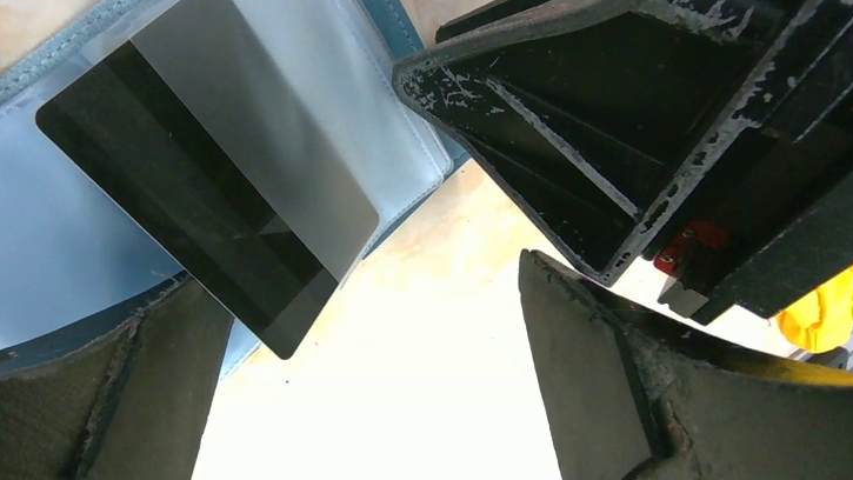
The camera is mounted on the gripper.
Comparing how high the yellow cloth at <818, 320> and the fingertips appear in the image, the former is lower.
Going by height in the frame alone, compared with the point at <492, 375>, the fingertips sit higher.
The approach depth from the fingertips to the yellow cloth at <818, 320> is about 3.6 cm.
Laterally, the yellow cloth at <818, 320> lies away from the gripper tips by 22.6 cm to the right.
